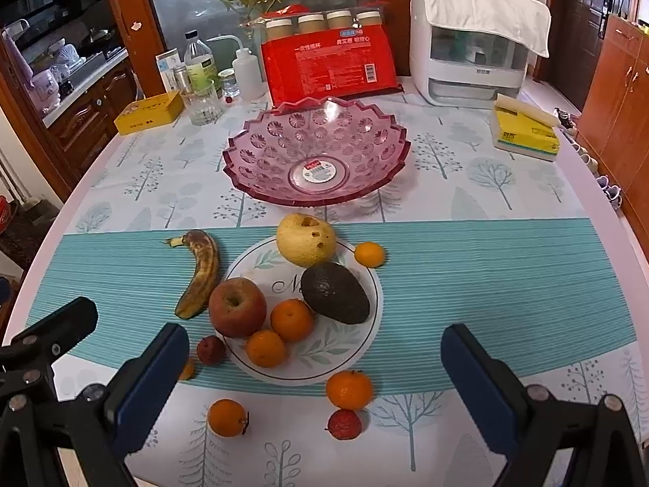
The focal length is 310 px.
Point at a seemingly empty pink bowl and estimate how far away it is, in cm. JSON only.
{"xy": [314, 155], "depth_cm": 52.6}
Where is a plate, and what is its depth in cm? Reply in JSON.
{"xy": [375, 303], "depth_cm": 35.1}
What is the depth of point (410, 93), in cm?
65.2
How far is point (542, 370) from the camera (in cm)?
26.5
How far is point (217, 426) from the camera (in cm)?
25.1
